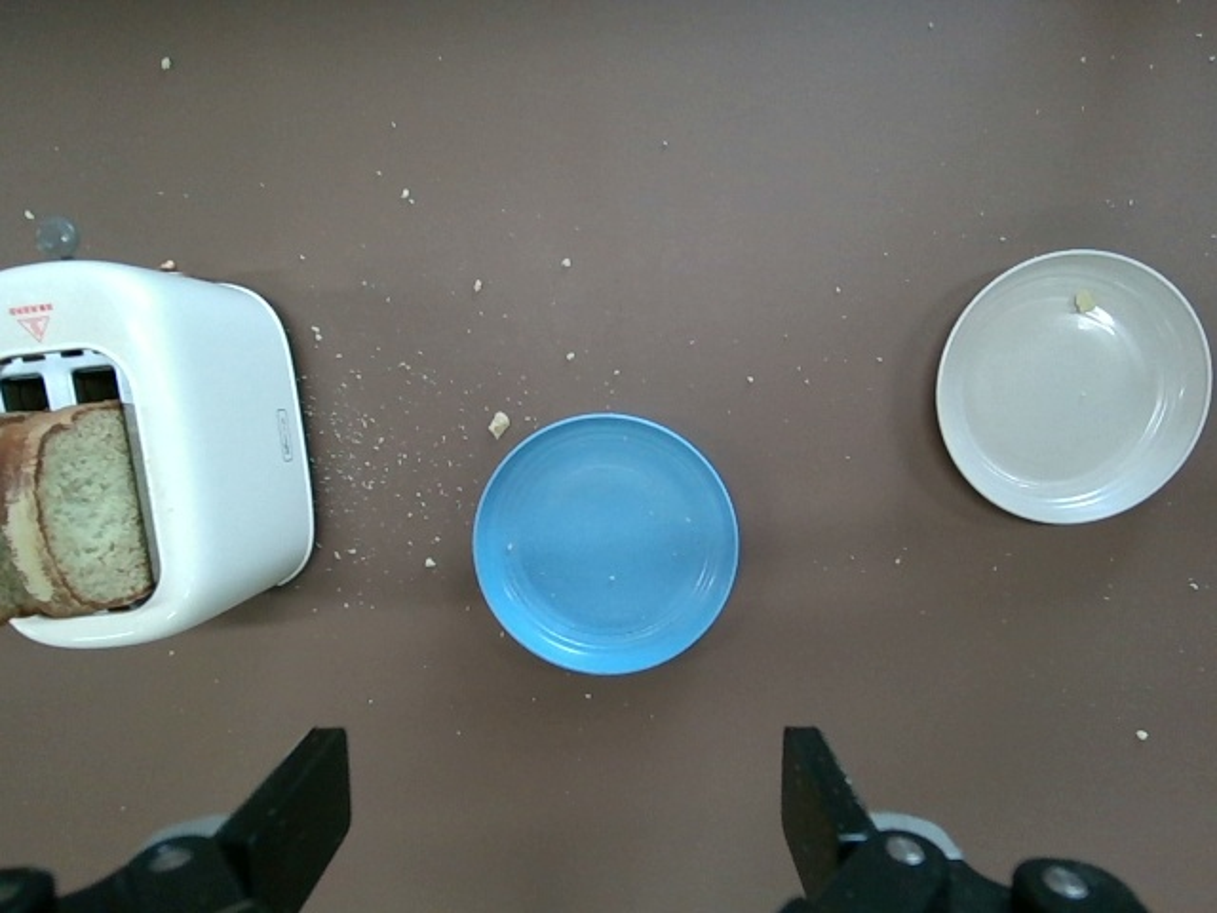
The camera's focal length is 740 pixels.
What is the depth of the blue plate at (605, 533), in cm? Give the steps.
True size ~ 19.6 cm
Edges: (474, 543), (736, 543)
Size in pixels = 736 - 474 = 262 px
Distance = focal length * true size / size in pixels = 740 * 19.6 / 262 = 55.4 cm
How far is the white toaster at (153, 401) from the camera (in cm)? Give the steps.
True size ~ 21.2 cm
Edges: (147, 270), (166, 637)
Size in pixels = sqrt((166 - 147)**2 + (637 - 270)**2) = 367 px
Distance = focal length * true size / size in pixels = 740 * 21.2 / 367 = 42.7 cm
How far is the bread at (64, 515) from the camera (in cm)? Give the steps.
True size ~ 10.4 cm
Edges: (50, 411), (78, 612)
Size in pixels = sqrt((78 - 50)**2 + (612 - 411)**2) = 203 px
Distance = focal length * true size / size in pixels = 740 * 10.4 / 203 = 37.9 cm
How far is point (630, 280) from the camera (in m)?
0.549
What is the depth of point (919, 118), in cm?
53.1
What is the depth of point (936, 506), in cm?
56.1
